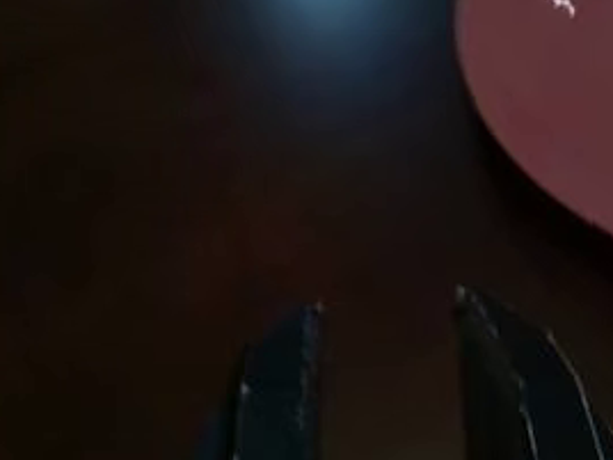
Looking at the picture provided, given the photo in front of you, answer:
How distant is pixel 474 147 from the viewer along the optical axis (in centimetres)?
27.6

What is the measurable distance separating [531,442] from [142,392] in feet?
0.597

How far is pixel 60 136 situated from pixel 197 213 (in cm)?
7.1

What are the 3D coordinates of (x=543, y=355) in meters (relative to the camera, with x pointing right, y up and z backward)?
(0.023, -0.012, -0.089)

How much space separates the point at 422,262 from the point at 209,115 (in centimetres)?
9.8

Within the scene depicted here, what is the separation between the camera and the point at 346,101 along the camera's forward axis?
0.983 feet

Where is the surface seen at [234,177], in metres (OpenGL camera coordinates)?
(-0.022, 0.016, -0.289)

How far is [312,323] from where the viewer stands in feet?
0.328

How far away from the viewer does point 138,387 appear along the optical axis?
0.249 metres

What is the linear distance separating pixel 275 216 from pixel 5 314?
85 mm

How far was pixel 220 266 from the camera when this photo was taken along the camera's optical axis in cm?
26.9

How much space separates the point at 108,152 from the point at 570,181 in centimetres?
15.4

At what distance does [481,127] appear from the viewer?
280 millimetres

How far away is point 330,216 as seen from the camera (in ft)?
0.889

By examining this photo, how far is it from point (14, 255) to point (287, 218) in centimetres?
8.8

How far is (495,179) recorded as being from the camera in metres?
0.265

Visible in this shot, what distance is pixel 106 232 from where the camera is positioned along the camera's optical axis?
289 millimetres

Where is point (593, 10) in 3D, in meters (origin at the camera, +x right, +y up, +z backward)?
(0.091, 0.069, -0.292)
